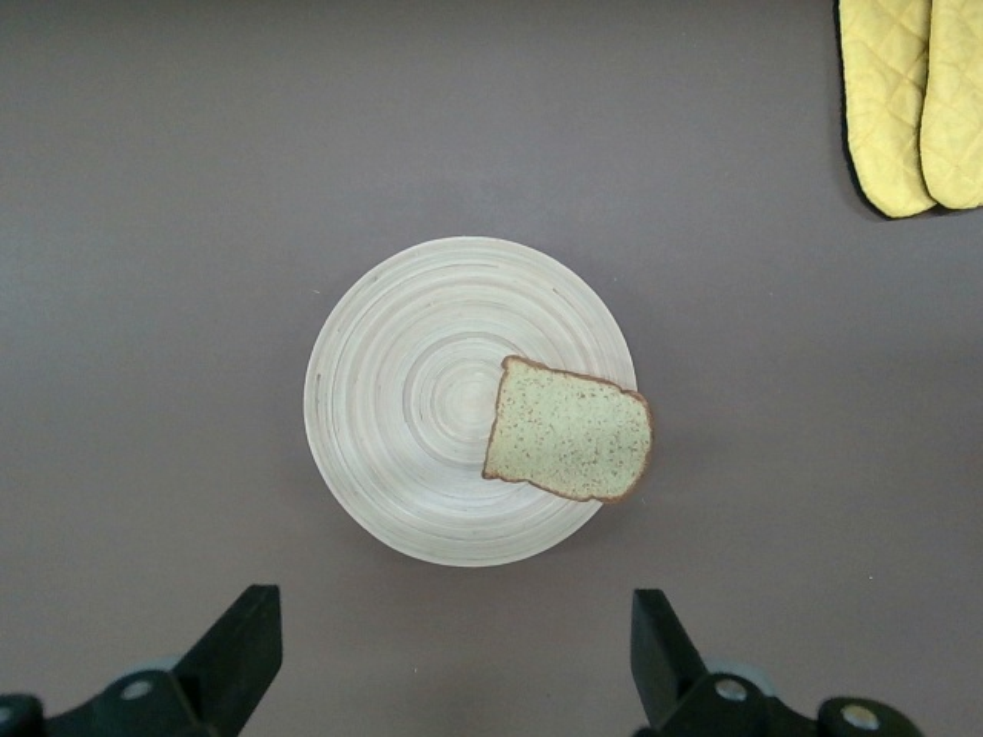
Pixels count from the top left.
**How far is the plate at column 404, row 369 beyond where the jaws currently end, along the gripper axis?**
Approximately 398 millimetres.

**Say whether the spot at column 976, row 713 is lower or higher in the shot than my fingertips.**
In the shot, the spot at column 976, row 713 appears lower than the fingertips.

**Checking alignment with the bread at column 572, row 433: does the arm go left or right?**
Hmm, right.

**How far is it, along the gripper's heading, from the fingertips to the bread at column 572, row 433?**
About 361 millimetres, forward only.

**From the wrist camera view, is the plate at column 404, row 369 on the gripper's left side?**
yep

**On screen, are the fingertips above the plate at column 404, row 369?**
Nope.

